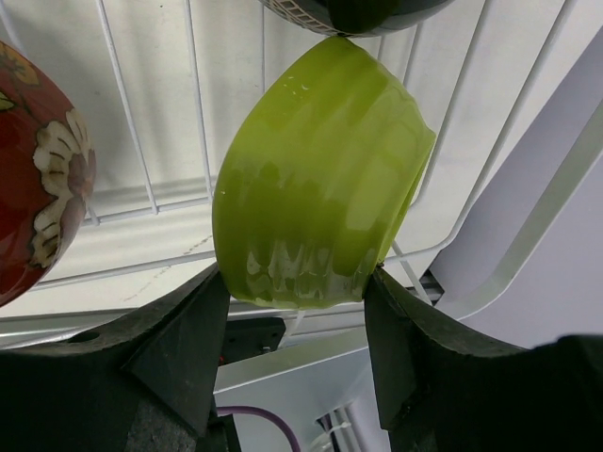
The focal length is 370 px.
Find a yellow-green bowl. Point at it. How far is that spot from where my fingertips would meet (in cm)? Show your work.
Where the fingertips would meet: at (295, 270), depth ≈ 14.9 cm
Yellow-green bowl: at (321, 180), depth ≈ 10.5 cm
Forward = object depth − fingertip depth = 10.5 − 14.9 = -4.4 cm
Right of the fingertips ≈ 0.9 cm
Down from the fingertips ≈ -3.1 cm
Distance = √(forward² + right² + down²) = √((-4.4)² + 0.9² + (-3.1)²) = 5.5 cm
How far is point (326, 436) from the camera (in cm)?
59.8
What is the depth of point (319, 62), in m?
0.113
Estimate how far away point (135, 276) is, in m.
0.253
